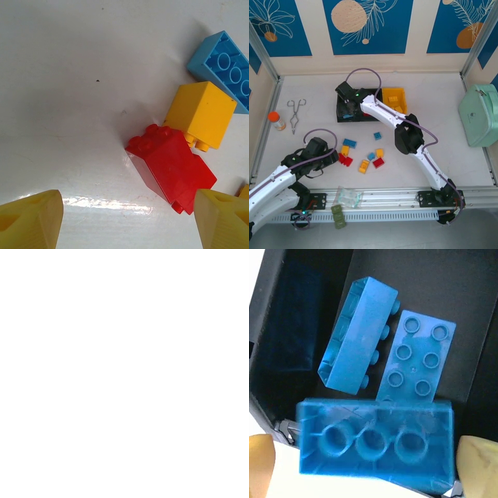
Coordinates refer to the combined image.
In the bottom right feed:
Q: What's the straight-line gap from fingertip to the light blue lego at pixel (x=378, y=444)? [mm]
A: 7 mm
